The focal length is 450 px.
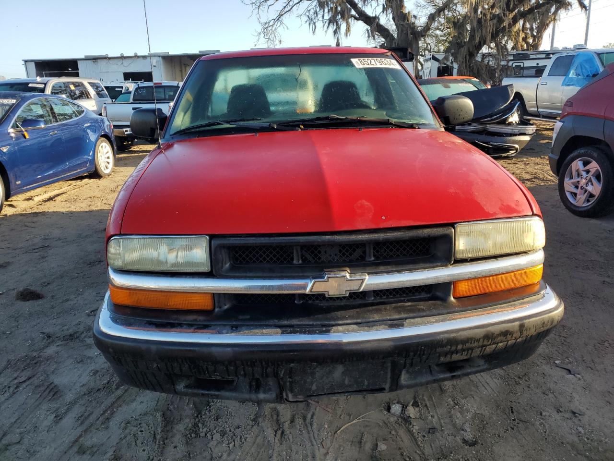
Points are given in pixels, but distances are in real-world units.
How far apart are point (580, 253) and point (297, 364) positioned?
374cm

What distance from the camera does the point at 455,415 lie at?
223cm

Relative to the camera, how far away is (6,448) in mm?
2104

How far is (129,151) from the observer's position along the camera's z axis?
12.4m

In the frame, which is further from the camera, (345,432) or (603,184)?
(603,184)

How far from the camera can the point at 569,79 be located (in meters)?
11.1

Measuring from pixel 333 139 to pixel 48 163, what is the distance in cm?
602

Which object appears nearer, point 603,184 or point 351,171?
point 351,171

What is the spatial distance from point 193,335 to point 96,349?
1.58 meters

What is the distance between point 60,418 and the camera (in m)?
2.29

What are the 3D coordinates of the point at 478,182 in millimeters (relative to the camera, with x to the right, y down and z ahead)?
(764, -214, 1982)

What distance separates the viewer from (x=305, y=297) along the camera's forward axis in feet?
5.95

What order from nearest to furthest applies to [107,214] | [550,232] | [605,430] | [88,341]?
[605,430] < [88,341] < [550,232] < [107,214]

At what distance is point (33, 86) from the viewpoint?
971 centimetres

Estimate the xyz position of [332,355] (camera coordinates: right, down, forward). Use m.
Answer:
(0.10, 0.46, 1.66)

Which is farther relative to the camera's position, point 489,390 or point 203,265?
point 489,390

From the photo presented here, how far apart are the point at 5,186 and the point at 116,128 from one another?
6131mm

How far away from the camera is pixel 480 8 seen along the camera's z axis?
1942 centimetres

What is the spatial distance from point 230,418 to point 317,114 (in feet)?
6.00

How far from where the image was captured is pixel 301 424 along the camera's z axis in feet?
7.25

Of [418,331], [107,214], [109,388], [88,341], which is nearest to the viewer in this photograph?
[418,331]

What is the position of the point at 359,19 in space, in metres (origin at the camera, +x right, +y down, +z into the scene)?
(2.56, -10.27, 21.73)

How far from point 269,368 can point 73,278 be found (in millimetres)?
3081
